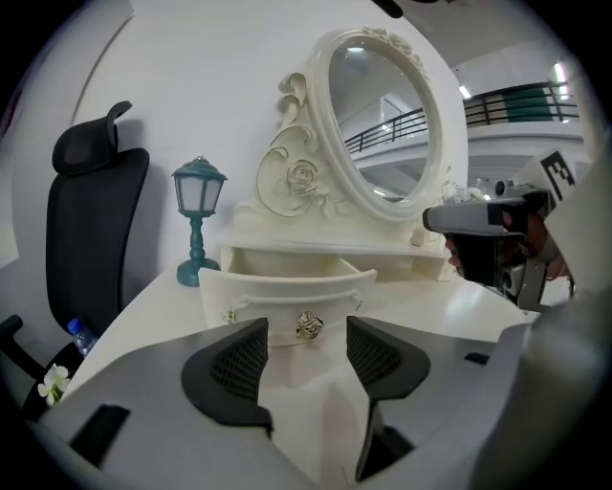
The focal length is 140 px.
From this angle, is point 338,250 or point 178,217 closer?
point 338,250

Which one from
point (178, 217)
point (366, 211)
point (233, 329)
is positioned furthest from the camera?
point (366, 211)

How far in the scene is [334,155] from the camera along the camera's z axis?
0.261 metres

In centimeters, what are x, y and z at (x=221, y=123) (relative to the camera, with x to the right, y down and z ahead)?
(-17.8, -25.6, 22.6)

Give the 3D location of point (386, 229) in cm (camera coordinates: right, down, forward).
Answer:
(22.5, -4.3, 36.8)

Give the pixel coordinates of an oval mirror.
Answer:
(382,125)

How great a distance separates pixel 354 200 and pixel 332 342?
28.2 cm

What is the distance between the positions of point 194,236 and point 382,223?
1.364ft

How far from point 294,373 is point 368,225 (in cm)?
34.0

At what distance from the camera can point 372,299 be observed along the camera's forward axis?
0.241 m

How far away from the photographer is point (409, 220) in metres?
0.378

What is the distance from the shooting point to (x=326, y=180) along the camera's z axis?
0.937 ft

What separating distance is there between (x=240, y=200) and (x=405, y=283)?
43.9 centimetres

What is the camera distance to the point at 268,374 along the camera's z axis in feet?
0.329

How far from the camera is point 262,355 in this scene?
0.246 feet

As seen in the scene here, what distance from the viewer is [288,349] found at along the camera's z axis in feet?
0.430

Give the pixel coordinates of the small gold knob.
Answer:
(308,326)

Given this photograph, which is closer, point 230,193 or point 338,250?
point 338,250

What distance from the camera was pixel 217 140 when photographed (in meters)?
0.235
